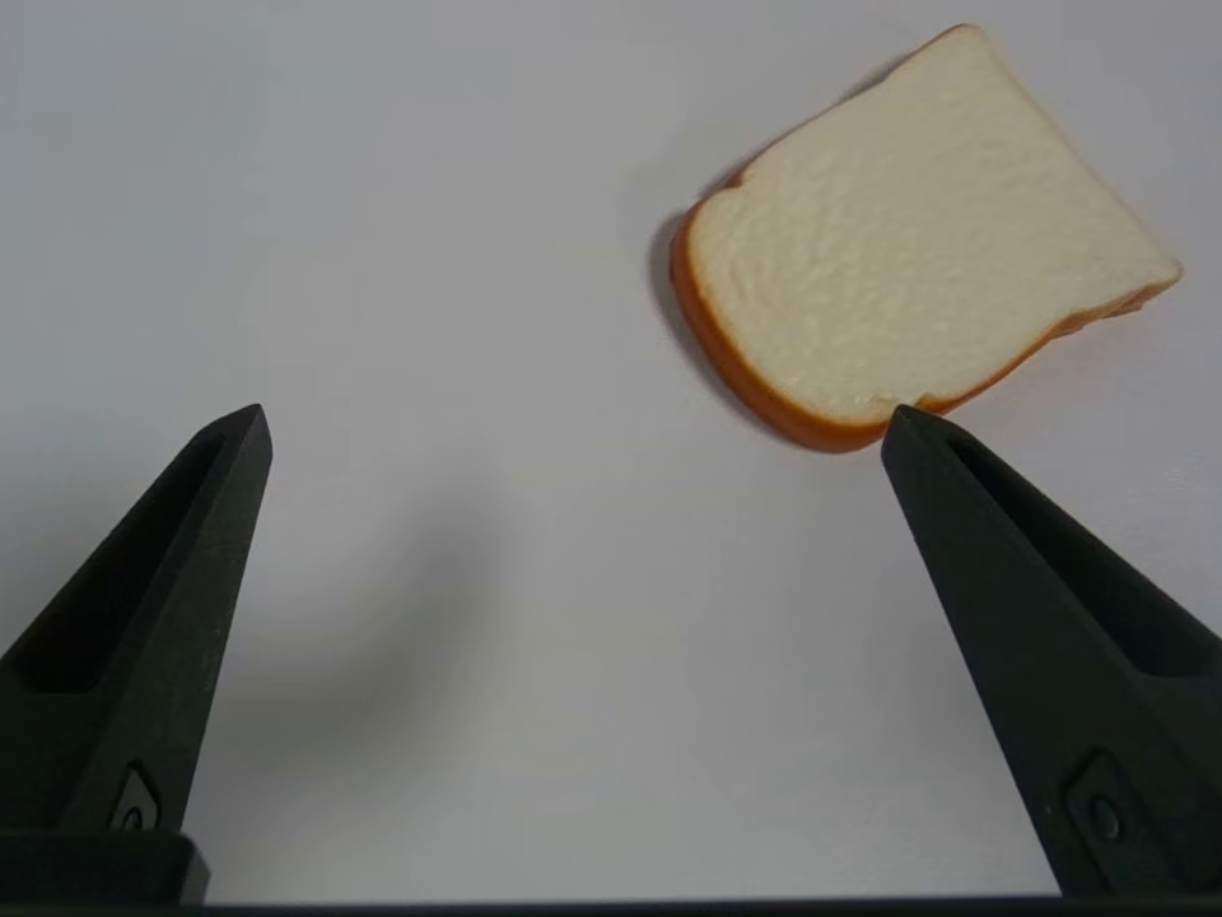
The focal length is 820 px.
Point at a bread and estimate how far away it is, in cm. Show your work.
Pixel: (909, 241)
Edge pixels: (719, 379), (1072, 149)
Span in the image = sqrt((1072 - 719)**2 + (379 - 149)**2) = 421 px
Physical span ~ 13.6 cm
Depth = focal length * physical span / span in the image = 820 * 13.6 / 421 = 26.5 cm
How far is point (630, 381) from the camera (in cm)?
27.7
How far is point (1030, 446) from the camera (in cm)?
26.3
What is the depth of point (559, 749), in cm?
25.2
